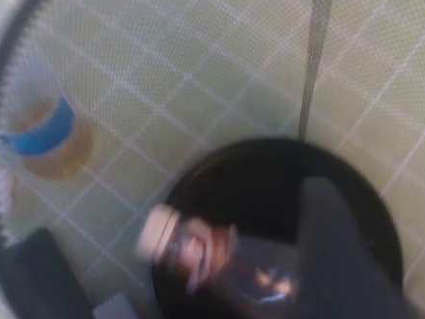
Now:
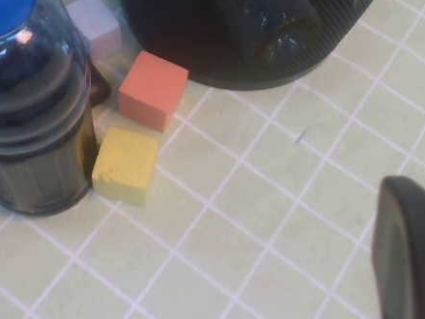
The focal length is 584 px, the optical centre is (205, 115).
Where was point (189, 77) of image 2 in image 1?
out of view
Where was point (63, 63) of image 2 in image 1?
out of view
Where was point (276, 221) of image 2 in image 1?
out of view
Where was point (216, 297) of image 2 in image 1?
out of view
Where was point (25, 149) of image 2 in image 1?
out of view
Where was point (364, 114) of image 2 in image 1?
out of view
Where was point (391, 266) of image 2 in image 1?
on the gripper
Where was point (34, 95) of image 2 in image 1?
out of view
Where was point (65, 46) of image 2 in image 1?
out of view
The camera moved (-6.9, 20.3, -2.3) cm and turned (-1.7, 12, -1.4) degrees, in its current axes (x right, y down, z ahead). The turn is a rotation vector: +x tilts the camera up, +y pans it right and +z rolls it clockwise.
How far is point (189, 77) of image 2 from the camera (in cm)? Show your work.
Same point in image 1: out of view, so can't triangulate
Depth by eye ≈ 44.2 cm
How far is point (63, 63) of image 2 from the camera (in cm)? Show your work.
Same point in image 1: out of view, so can't triangulate
Depth by eye ≈ 26.3 cm
